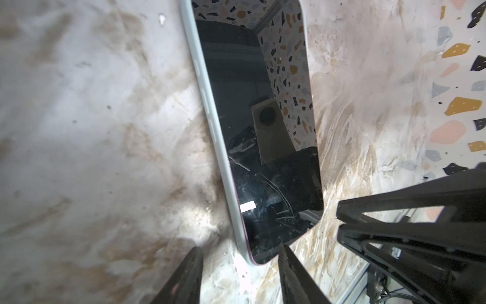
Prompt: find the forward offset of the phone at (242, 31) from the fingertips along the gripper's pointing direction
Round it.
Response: Approximately 5 cm.

